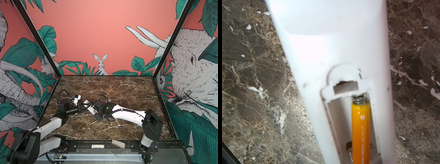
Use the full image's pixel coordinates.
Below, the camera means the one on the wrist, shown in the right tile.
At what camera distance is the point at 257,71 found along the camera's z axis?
9.10 inches

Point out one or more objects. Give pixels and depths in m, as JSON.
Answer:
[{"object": "held battery", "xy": [360, 135], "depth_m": 0.082}]

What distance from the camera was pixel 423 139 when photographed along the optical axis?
6.76 inches

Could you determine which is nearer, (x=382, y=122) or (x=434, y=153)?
(x=382, y=122)

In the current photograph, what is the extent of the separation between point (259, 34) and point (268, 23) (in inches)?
0.72

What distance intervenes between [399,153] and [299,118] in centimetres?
13.6

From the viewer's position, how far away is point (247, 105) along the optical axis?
23.5cm

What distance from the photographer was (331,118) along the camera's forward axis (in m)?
0.083

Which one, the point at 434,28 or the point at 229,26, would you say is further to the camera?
the point at 229,26

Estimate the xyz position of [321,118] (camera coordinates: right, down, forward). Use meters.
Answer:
(-0.004, 0.018, 0.082)

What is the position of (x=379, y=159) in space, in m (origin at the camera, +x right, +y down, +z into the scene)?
(0.031, 0.046, 0.092)

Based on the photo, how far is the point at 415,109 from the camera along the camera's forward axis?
0.175 m

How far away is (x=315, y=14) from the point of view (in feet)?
0.211

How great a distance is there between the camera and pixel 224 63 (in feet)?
0.800

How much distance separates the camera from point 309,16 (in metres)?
0.065

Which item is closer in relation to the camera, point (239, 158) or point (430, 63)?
point (430, 63)

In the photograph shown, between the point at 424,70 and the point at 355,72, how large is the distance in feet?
0.475

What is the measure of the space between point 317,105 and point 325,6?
42 millimetres
